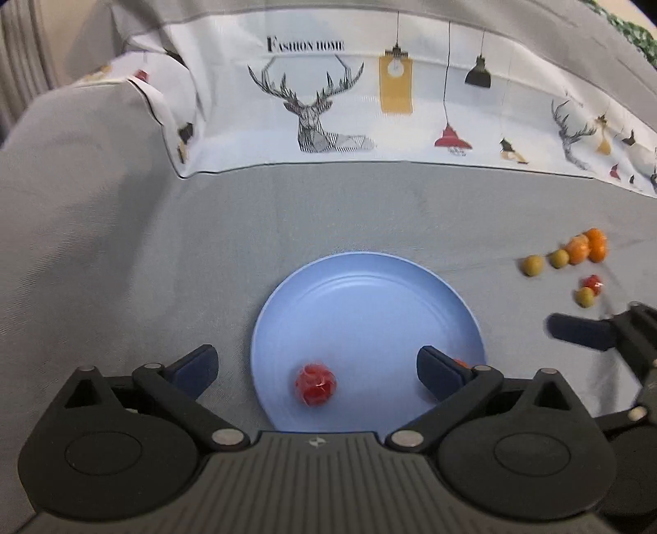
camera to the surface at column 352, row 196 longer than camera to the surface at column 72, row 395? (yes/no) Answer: yes
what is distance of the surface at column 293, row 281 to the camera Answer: About 10.7 in from the camera.
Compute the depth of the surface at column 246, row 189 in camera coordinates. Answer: 15.3 in, roughly.
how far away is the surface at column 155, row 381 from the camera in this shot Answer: Roughly 3.2 in.
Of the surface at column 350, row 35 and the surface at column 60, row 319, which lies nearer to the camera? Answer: The surface at column 60, row 319 sits closer.
